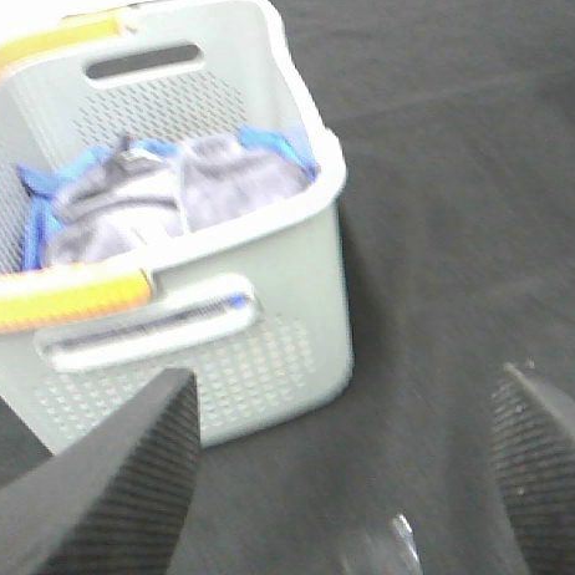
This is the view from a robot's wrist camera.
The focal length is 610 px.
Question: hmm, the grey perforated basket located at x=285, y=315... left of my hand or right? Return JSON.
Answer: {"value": "left"}

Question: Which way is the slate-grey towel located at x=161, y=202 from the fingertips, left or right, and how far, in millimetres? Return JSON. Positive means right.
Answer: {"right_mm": -136}

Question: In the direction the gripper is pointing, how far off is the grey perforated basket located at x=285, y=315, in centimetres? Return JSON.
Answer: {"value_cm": 23.7}

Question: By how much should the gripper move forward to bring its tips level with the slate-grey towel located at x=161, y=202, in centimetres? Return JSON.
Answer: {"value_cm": 35.7}

